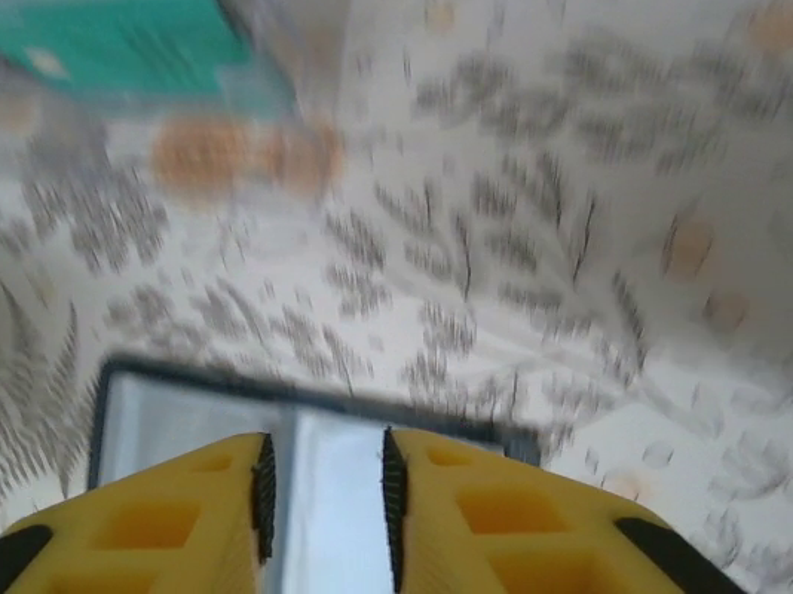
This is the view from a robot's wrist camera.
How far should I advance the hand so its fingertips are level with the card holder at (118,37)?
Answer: 9.7 cm.
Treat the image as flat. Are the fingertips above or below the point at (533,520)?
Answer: Above.
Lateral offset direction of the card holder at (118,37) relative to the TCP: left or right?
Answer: Left.
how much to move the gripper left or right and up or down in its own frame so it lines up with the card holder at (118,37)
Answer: Left: 5.6 cm and up: 5.4 cm.
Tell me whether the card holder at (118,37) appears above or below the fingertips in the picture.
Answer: Above.
